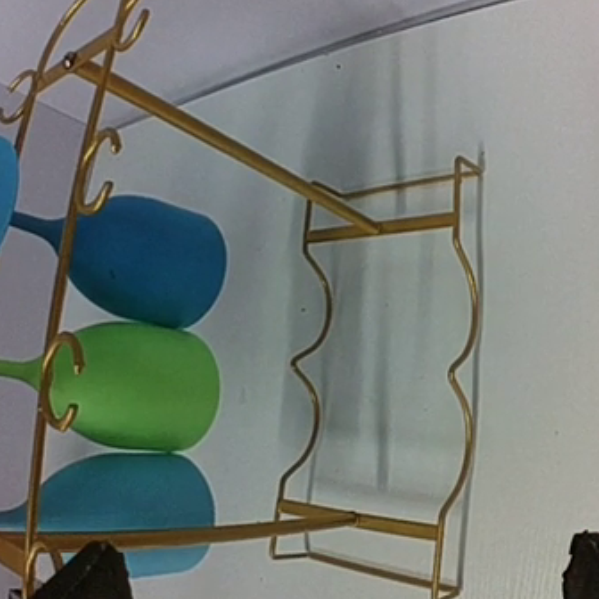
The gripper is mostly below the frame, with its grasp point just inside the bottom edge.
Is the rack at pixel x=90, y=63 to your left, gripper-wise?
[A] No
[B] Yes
B
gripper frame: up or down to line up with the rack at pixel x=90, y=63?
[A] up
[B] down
A
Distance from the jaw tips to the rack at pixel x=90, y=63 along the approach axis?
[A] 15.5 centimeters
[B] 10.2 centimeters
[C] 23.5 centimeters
C
